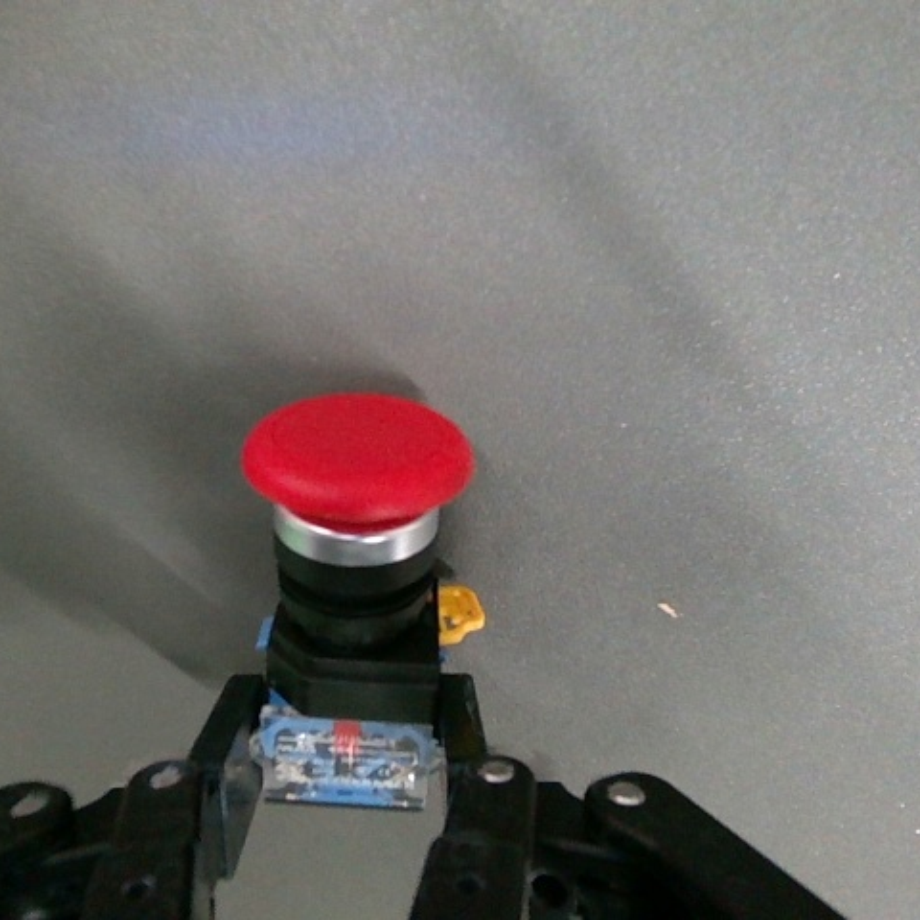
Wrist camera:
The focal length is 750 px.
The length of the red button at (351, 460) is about 1.4 in.
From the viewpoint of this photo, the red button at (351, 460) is 4.5 in away.
